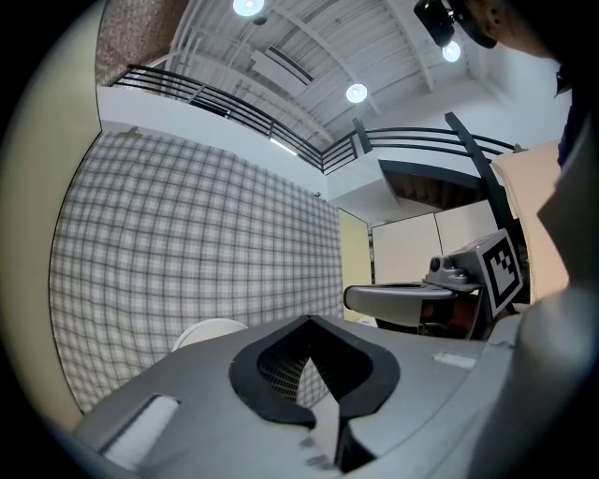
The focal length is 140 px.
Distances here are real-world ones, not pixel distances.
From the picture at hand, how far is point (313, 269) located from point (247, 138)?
1.73 meters

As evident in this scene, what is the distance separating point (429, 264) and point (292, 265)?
166.8cm

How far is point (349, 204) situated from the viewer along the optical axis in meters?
2.61

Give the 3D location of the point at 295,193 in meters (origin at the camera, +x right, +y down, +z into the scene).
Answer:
(-0.048, -0.354, 1.007)

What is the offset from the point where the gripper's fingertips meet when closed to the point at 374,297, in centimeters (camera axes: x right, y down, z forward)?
(6.1, 0.0, 1.0)

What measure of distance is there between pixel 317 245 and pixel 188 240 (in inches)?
32.57

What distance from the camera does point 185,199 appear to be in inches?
20.50

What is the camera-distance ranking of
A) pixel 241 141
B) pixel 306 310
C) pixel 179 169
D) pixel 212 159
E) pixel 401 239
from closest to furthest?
pixel 179 169 → pixel 212 159 → pixel 306 310 → pixel 241 141 → pixel 401 239

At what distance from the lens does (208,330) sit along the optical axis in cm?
35.8

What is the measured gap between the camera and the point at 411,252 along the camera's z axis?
5.041 feet

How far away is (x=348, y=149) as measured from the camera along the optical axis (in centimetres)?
238.6

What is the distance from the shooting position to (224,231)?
0.62 meters

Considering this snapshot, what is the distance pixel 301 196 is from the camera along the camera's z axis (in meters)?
1.05

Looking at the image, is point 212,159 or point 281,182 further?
point 281,182

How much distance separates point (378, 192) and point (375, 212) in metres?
0.76

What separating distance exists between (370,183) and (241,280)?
2.25m

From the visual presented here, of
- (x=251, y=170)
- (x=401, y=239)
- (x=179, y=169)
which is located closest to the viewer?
(x=179, y=169)

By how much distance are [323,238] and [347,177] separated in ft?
5.71

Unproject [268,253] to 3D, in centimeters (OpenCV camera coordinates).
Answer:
(-18.5, 6.5, 76.1)

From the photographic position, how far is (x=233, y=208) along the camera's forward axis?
2.189ft

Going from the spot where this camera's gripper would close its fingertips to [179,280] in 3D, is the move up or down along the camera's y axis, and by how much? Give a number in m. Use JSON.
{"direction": "down", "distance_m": 0.105}

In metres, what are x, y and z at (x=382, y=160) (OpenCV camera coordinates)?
(1.301, -1.312, 1.931)

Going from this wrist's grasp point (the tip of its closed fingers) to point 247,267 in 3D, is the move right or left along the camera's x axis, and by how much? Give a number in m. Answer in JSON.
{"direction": "left", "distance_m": 0.275}

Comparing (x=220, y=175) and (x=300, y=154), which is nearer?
(x=220, y=175)

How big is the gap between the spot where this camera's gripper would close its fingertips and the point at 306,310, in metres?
0.87

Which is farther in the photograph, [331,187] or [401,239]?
[331,187]

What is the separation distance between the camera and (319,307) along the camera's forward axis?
38.25 inches
